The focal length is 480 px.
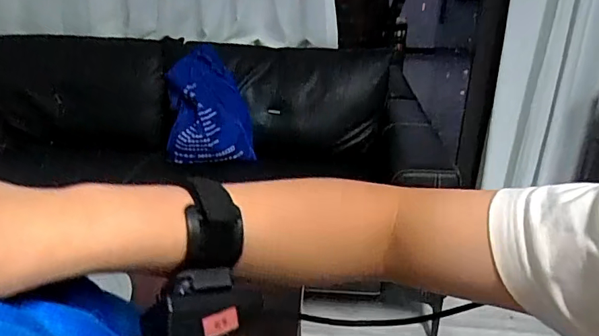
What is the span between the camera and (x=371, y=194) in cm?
34.3

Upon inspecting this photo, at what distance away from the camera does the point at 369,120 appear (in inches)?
74.40

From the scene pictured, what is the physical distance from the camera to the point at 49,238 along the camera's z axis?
23.4 centimetres

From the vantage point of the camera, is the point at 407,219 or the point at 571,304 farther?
the point at 407,219

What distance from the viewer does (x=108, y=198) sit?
0.27 m

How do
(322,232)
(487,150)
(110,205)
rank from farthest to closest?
(487,150), (322,232), (110,205)

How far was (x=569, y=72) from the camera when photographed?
192.6cm

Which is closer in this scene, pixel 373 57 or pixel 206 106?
pixel 206 106

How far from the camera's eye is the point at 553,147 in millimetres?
2053

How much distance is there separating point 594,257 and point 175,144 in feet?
4.64

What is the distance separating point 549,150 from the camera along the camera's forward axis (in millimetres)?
2060

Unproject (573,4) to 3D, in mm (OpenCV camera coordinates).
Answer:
(1025, -614, 1810)

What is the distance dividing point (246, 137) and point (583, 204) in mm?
1459

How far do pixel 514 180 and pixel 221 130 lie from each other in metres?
1.31

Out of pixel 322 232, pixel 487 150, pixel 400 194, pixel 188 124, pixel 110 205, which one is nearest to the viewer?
pixel 110 205

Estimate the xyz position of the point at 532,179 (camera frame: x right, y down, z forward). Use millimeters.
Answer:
(1008, 48, 2094)

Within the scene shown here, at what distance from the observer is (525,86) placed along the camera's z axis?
6.298 feet

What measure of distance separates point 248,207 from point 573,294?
0.19 m

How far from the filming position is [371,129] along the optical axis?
191.7cm

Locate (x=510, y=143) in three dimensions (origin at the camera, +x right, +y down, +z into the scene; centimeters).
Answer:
(88.3, -10.3, 202.1)

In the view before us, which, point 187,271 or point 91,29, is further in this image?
point 91,29

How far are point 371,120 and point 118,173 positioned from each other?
104.0 cm

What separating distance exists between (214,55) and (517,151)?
1.31 meters
